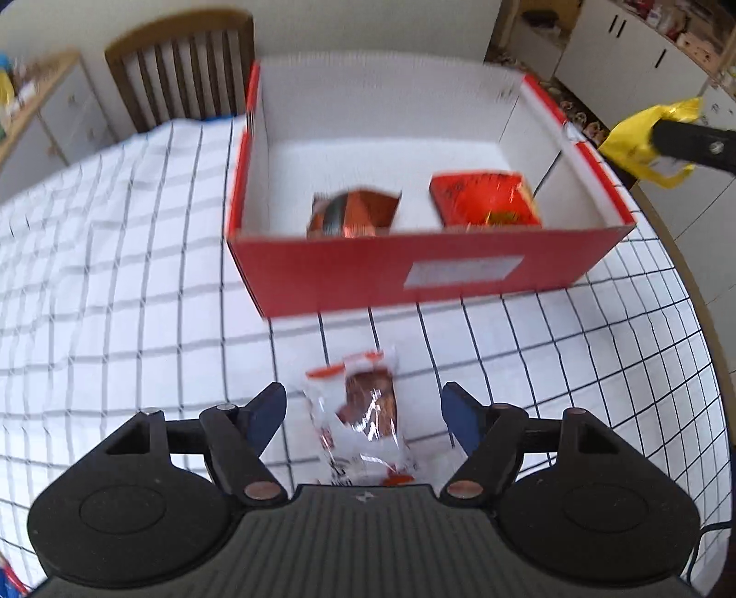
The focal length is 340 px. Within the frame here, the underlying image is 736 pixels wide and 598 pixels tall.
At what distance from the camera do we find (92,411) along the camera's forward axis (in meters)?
0.206

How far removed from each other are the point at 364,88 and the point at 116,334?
31.9cm

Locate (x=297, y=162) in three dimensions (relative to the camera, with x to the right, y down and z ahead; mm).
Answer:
(-67, -147, 325)

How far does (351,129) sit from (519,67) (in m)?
2.523

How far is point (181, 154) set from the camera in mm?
325

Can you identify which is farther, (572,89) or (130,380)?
(572,89)

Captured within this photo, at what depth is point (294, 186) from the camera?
310mm

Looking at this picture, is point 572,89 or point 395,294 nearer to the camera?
point 395,294

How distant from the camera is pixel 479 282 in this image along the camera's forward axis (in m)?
0.243

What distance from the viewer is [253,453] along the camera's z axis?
73 mm

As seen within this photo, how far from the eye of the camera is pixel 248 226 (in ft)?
0.623

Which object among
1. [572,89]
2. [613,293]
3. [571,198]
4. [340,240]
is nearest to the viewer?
[340,240]

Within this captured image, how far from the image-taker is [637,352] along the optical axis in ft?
0.878

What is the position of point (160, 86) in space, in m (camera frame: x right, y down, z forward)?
(-0.596, -0.646, 0.724)

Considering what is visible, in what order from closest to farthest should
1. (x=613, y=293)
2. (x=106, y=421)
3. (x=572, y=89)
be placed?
(x=106, y=421), (x=613, y=293), (x=572, y=89)

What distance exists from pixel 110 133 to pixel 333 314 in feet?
3.524

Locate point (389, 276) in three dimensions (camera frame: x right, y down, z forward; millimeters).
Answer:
(16, -19, 211)

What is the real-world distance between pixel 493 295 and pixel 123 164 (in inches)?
16.67

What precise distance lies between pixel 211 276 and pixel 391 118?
0.239 m

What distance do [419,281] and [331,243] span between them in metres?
0.082

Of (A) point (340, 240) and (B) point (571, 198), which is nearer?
(A) point (340, 240)

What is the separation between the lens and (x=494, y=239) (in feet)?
0.593

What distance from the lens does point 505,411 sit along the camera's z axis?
0.308 feet
